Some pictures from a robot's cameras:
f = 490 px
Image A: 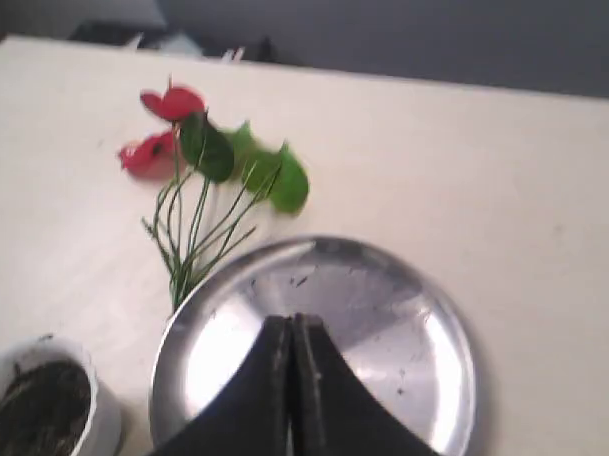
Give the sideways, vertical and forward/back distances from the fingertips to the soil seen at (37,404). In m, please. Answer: left 0.195, down 0.195 and forward 0.208
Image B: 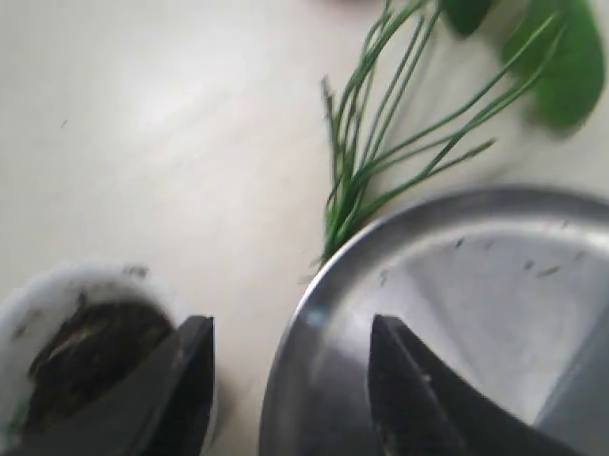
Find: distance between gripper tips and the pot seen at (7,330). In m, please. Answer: 0.175
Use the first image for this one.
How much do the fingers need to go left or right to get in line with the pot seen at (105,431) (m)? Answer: left 0.139
